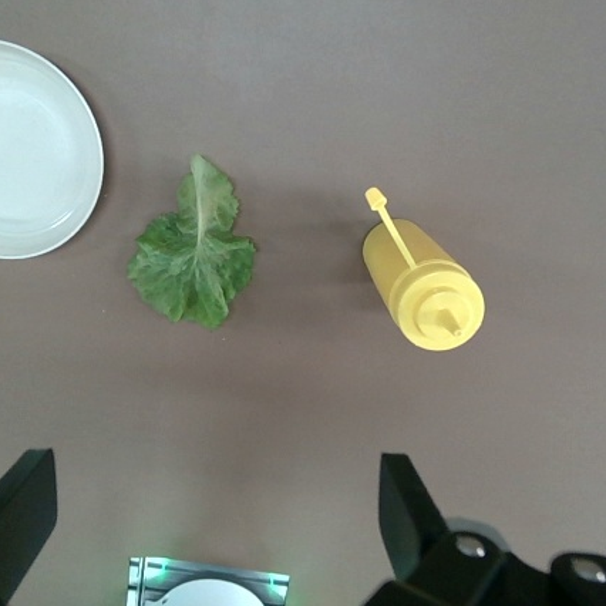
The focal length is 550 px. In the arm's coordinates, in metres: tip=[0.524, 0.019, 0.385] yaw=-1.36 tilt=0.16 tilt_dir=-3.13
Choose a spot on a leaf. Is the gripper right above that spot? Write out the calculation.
Leaf: at (192, 258)
Going straight down, the gripper lands at: (256, 219)
Offset right in the image ≈ -0.061 m
Offset up in the image ≈ -0.034 m
Image right, in the arm's axes = (cos(yaw), sin(yaw)) = (cos(-1.36), sin(-1.36)) = (0.209, -0.978)
Image up, in the arm's axes = (-sin(yaw), cos(yaw)) = (0.978, 0.209)
Move = offset right × image right + offset up × image up = -0.061 × (0.209, -0.978) + (-0.034) × (0.978, 0.209) = (-0.046, 0.053) m
Goal = tip + move = (0.524, 0.019) + (-0.046, 0.053) = (0.478, 0.072) m
Distance to move = √((-0.046)² + 0.053²) = 0.070 m
Lined up (within 0.02 m)? 0.070 ≥ 0.02, so no
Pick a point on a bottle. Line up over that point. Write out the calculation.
Bottle: at (427, 286)
Going straight down, the gripper lands at: (256, 219)
Offset right in the image ≈ 0.122 m
Offset up in the image ≈ -0.016 m
Image right, in the arm's axes = (cos(yaw), sin(yaw)) = (cos(-1.36), sin(-1.36)) = (0.209, -0.978)
Image up, in the arm's axes = (-sin(yaw), cos(yaw)) = (0.978, 0.209)
Move = offset right × image right + offset up × image up = 0.122 × (0.209, -0.978) + (-0.016) × (0.978, 0.209) = (0.010, -0.123) m
Goal = tip + move = (0.524, 0.019) + (0.010, -0.123) = (0.534, -0.104) m
Distance to move = √(0.010² + (-0.123)²) = 0.123 m
Lined up to begin with (within 0.02 m)? 0.123 ≥ 0.02, so no
